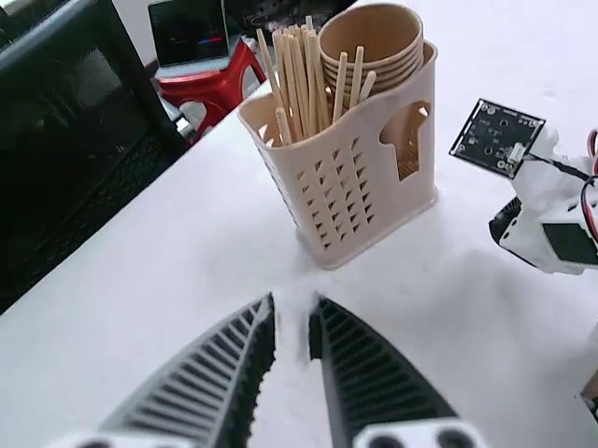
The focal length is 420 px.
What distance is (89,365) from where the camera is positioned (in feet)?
1.377

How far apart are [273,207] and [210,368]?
383 mm

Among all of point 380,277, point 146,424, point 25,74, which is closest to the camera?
point 146,424

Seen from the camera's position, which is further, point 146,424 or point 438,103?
point 438,103

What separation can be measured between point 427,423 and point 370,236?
33.3cm

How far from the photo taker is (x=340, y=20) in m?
0.325

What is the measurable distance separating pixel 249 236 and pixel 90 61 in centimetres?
33.9

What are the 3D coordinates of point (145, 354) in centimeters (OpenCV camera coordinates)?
(-14.9, 12.5, 40.9)

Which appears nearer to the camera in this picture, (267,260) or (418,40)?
(418,40)

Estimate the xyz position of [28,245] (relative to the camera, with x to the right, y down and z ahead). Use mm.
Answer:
(-420, 33, 657)

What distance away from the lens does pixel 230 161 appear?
546 millimetres

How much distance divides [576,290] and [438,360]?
0.399ft

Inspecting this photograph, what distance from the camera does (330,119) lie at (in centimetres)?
32.9

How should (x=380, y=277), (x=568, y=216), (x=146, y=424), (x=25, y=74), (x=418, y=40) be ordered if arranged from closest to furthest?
(x=146, y=424) < (x=568, y=216) < (x=418, y=40) < (x=380, y=277) < (x=25, y=74)

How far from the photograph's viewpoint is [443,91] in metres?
0.509

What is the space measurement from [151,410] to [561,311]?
334mm

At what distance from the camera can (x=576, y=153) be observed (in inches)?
15.97

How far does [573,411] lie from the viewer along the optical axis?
0.933 feet

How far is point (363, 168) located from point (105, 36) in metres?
0.435

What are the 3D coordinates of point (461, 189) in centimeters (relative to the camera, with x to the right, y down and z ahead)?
(16.0, -3.6, 41.8)

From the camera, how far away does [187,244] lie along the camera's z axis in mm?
480

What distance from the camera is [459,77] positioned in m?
0.515

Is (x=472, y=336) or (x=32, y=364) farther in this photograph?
(x=32, y=364)
